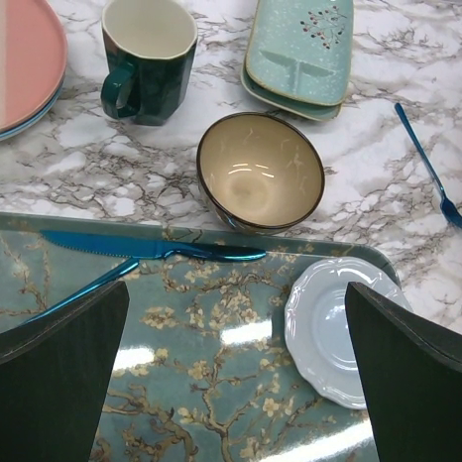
**Question:** Relative to the dark green mug, does the gripper go toward or away from it when sliding slightly left in the camera's view?
**Answer:** Toward

**Question:** Sorting the image centre and the dark green mug by x descending, which comes first, the object or the centre?
**Answer:** The centre

